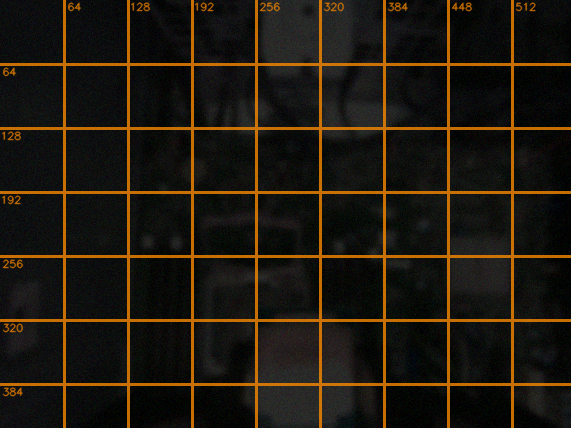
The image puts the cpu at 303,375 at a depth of 5.9 inches.
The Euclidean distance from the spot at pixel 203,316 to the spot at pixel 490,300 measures 8.3 inches.
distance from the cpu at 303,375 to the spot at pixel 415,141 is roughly 7.5 inches
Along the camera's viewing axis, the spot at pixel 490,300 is 10.1 inches out.
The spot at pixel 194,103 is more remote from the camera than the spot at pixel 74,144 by 3.7 inches.
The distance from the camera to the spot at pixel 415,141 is 10.4 inches.
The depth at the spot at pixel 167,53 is 10.6 inches.
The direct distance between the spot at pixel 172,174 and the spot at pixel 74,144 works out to 3.5 inches.
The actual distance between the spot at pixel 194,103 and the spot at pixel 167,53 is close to 1.6 inches.
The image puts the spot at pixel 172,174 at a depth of 10.5 inches.
